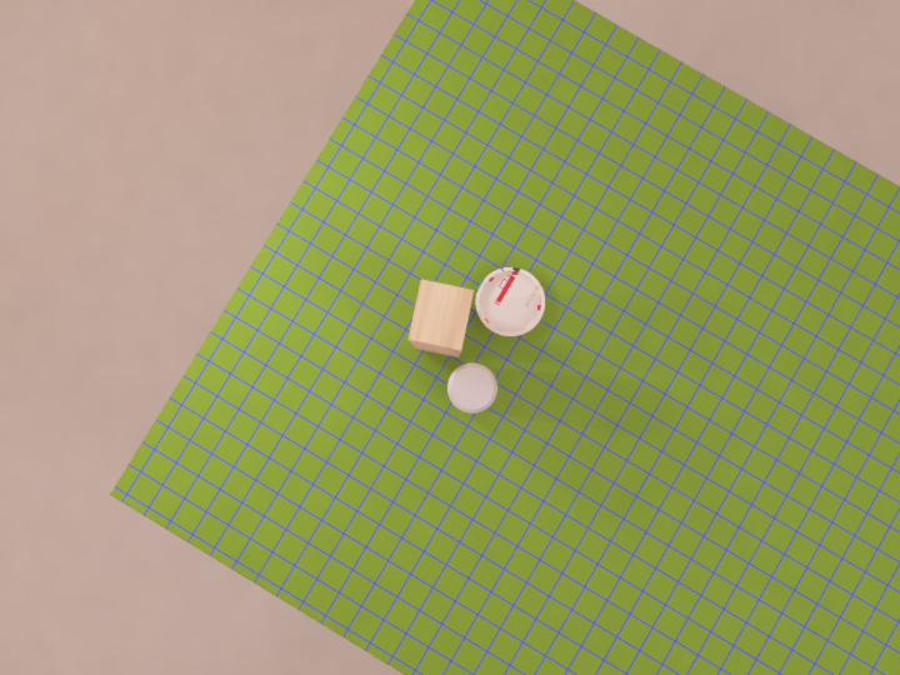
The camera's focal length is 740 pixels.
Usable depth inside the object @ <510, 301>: 1.1 cm
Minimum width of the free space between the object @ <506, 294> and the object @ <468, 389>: 4.8 cm
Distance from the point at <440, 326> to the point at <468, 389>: 8.1 cm
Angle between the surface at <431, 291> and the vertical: 90 deg
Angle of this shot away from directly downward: 4 deg
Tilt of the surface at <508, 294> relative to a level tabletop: 0 deg
